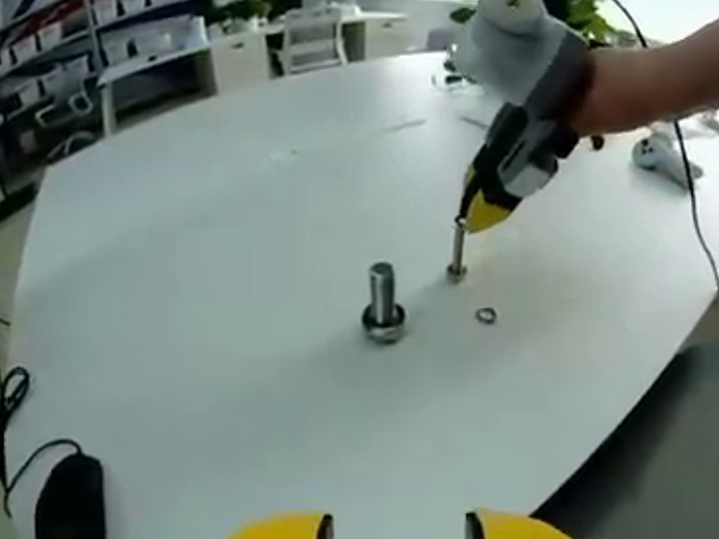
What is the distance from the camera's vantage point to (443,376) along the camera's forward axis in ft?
1.012

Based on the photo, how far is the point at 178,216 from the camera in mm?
539

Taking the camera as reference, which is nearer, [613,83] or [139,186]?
[613,83]

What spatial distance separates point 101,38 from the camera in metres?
3.889

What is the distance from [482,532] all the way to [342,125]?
754mm

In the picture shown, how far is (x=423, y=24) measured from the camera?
3657 millimetres

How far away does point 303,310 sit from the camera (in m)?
0.375

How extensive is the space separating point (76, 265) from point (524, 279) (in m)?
0.564

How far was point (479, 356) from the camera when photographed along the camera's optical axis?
1.050ft

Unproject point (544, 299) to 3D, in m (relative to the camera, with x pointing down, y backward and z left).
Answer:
(0.025, -0.367, -0.174)

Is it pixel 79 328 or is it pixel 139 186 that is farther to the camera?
pixel 139 186

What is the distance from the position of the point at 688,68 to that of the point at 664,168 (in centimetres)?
51.7

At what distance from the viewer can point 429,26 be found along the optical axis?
360.3 centimetres

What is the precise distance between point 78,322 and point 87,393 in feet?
0.376

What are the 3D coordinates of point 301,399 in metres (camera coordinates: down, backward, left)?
(0.097, -0.301, 0.045)

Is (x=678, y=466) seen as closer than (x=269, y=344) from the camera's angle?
Yes

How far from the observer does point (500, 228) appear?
18.13 inches

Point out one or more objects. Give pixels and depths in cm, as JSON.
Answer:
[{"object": "white table", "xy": [230, 245], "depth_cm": 46.8}, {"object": "thin stud", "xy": [457, 251], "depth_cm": 37.2}]
